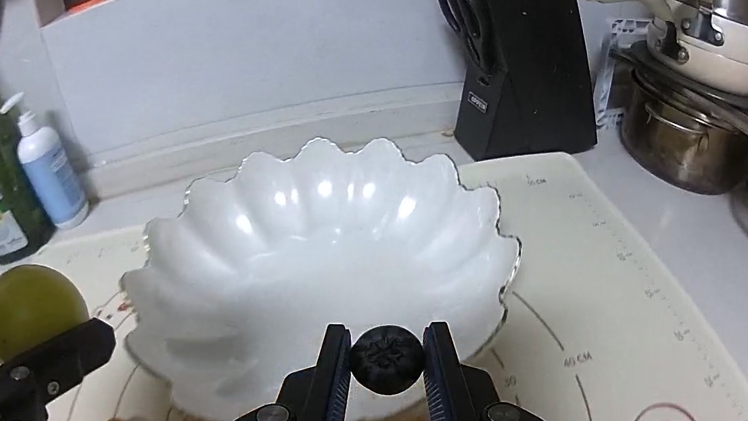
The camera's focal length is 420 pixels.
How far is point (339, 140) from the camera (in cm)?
52.0
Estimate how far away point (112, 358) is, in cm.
28.6
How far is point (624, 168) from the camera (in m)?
0.46
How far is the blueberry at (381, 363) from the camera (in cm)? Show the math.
True size ≈ 2.0 cm
Endpoints: (362, 384), (412, 333)
Apparent size = sqrt((412 - 362)^2 + (384 - 333)^2) = 71 px
Depth = focal length * true size / apparent size = 420 * 2.0 / 71 = 11.8 cm
